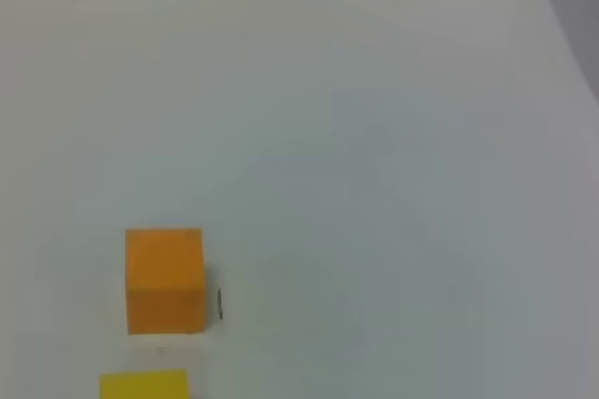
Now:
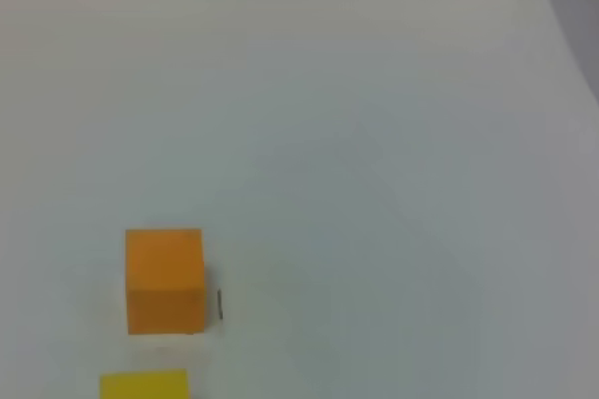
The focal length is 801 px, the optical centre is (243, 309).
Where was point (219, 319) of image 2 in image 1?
[219, 319]
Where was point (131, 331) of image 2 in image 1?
[131, 331]
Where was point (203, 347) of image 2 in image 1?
[203, 347]
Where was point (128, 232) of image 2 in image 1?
[128, 232]
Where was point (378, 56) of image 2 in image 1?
[378, 55]
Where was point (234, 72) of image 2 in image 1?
[233, 71]
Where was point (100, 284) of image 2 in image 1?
[100, 284]
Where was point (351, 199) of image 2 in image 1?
[351, 198]
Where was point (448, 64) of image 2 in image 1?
[448, 63]
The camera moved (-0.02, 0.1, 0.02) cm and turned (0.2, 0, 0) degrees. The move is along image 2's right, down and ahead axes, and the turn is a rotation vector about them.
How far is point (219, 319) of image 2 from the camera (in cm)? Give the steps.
Match in image 1: (219, 319)
Lens distortion: small
Without the rotation = (219, 319) rotated by (-0.2, 0, 0) degrees = (219, 322)
Shift in y = 322 - 319 = 3 px, too small to triangulate
Depth ≈ 43.1 cm
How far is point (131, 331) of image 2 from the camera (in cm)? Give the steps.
Match in image 1: (131, 331)
Lens distortion: small
Without the rotation = (131, 331) rotated by (-0.2, 0, 0) degrees = (131, 334)
Shift in y = 334 - 331 = 3 px, too small to triangulate
Depth ≈ 41.7 cm
